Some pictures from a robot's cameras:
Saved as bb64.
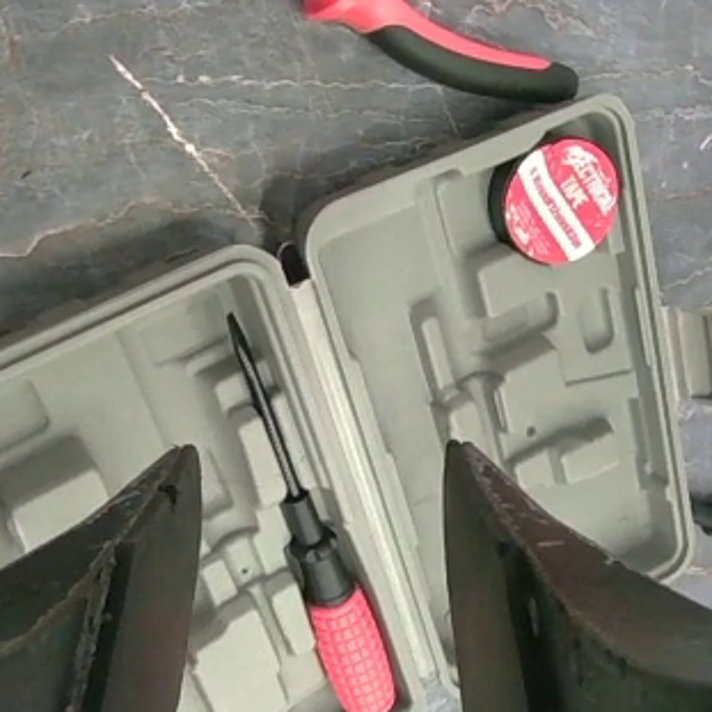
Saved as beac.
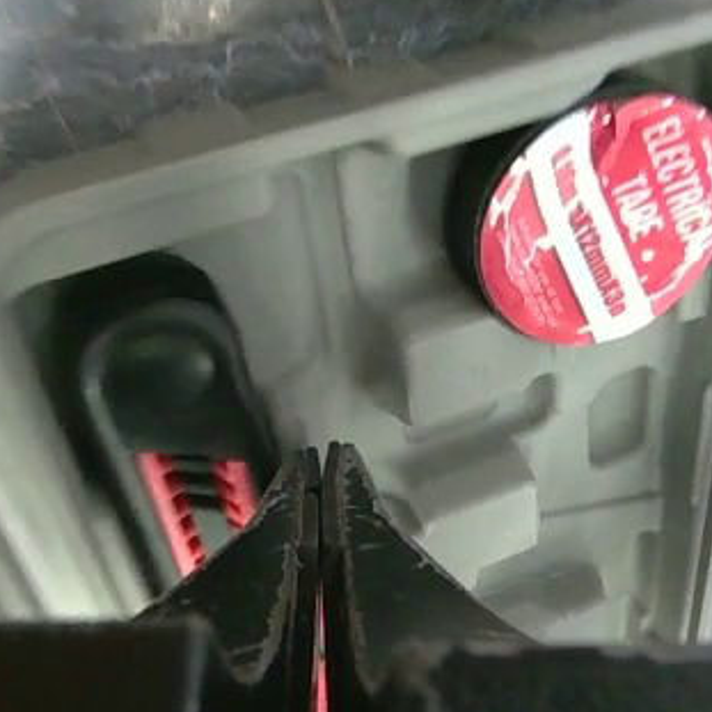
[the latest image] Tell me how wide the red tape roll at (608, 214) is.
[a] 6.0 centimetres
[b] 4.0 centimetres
[b]
